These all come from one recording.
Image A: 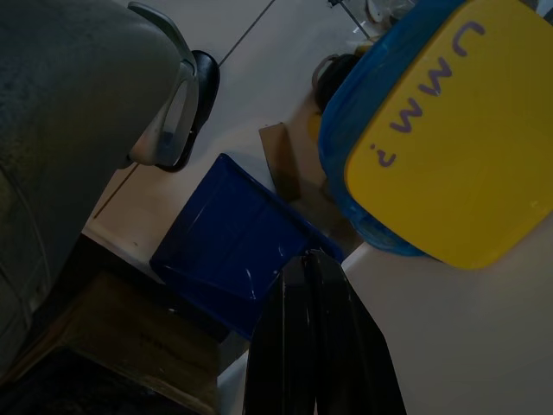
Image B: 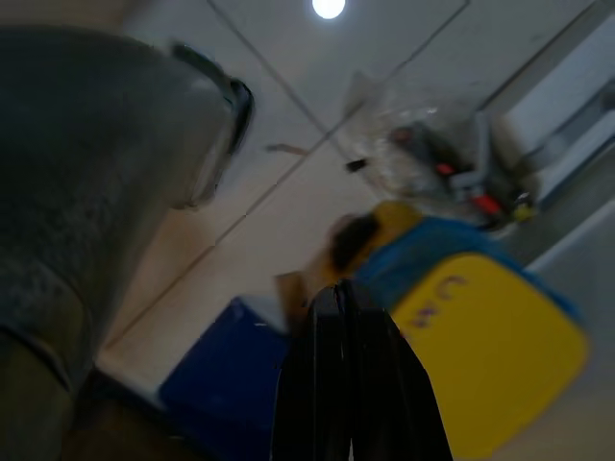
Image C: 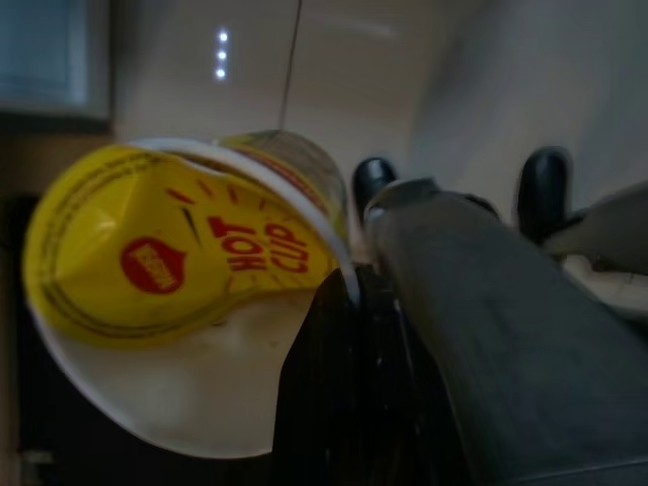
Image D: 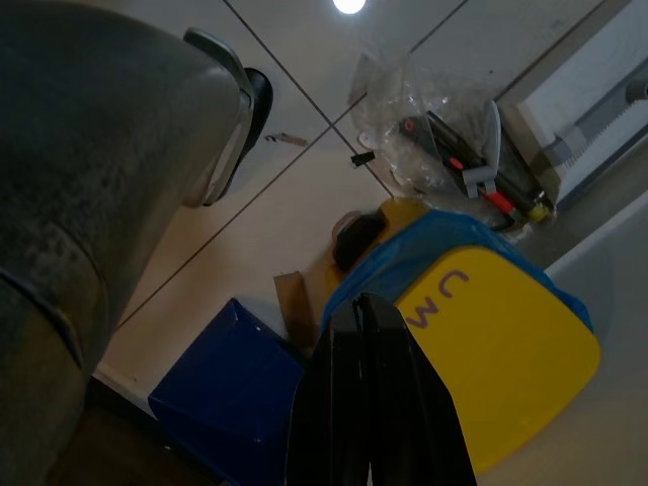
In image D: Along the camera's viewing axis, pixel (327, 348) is 8.0 centimeters out.
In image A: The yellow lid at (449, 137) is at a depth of 37.0 centimeters.
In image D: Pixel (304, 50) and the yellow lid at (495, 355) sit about 47.1 centimeters from each other.
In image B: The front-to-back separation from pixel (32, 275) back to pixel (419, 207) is 49.5 centimeters.
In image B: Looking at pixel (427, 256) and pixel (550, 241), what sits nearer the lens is pixel (427, 256).
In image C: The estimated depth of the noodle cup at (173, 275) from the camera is 13.0 centimeters.
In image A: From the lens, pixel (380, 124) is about 35.7 centimeters away.
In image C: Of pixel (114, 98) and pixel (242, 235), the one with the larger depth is pixel (114, 98).
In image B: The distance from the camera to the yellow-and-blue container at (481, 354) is 45.3 centimeters.
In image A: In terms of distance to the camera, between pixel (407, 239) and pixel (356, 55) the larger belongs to pixel (356, 55).
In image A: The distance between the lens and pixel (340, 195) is 41.4 centimeters.
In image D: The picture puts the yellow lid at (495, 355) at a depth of 44.2 centimeters.
